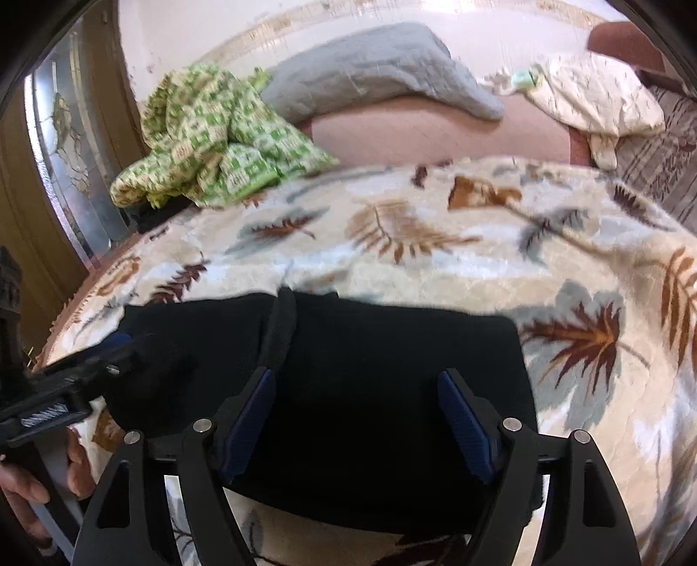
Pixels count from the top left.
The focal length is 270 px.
(1) Find the distance between the spot at pixel (562, 317) and the spot at pixel (503, 166). [centimeters] Reply in plain English.
Solution: The estimated distance from the spot at pixel (503, 166) to the spot at pixel (562, 317) is 38.0 centimetres.
(2) Using depth, how far is the spot at pixel (384, 174) from the spot at pixel (309, 409) (centimeters)? Reply in plain English.
Solution: Measured in 3D, the distance from the spot at pixel (384, 174) to the spot at pixel (309, 409) is 46.4 centimetres.
(3) Any idea how far the spot at pixel (514, 434) is from the spot at pixel (503, 400) (centimeters)? Reply in plain English.
Solution: The estimated distance from the spot at pixel (503, 400) to the spot at pixel (514, 434) is 5.9 centimetres.
(4) From this vantage point, how far off is the spot at pixel (309, 409) (centimeters)? Reply in plain English.
Solution: As far as I can tell, the spot at pixel (309, 409) is 12.3 centimetres from the camera.
